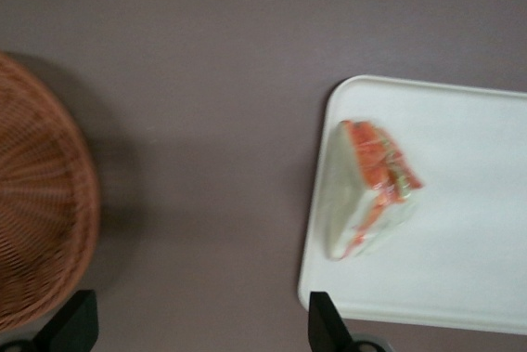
**Question:** Estimate the left/right move needed to align the gripper with the basket at <17, 203>.
**Answer:** 8.4 inches left

**Question:** How far is it, along the gripper's heading, from the fingertips to the basket at <17, 203>?
**Answer:** ~8.5 inches

